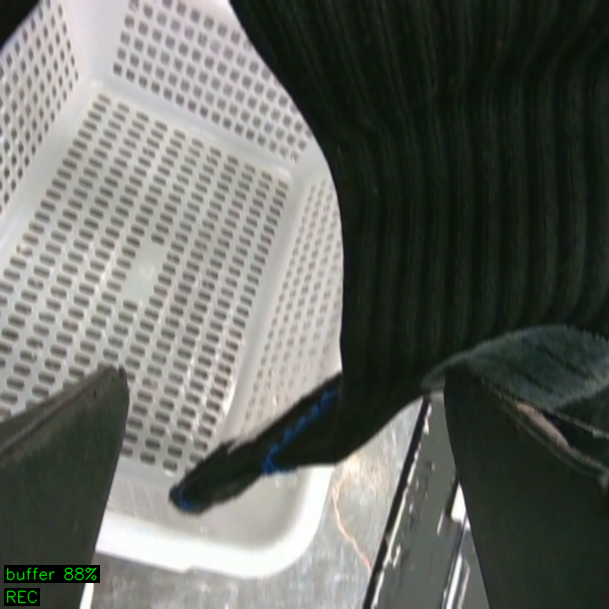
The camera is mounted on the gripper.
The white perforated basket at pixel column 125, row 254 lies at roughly 0.398m from the camera.
